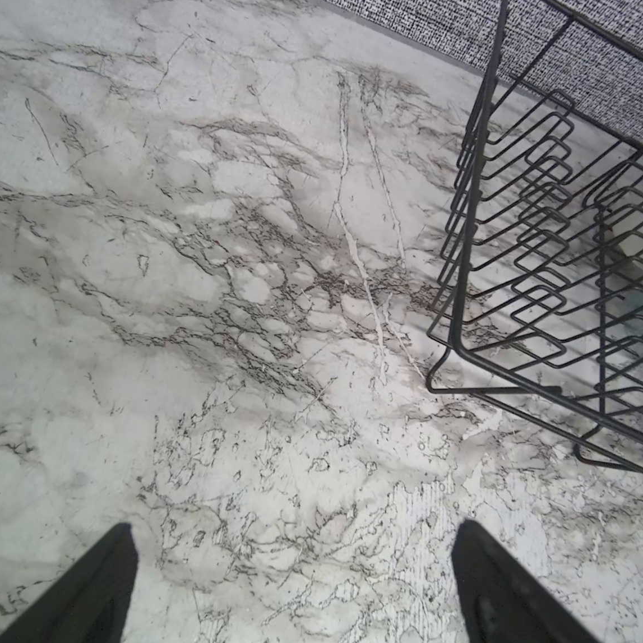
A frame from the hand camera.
If this photo were printed on thin paper, held up to a light and viewed from the back, on which side would the dish rack located at (539, 273) be: left or right?

left

Is it false that the dish rack located at (539, 273) sits left of the photo's centre?

yes

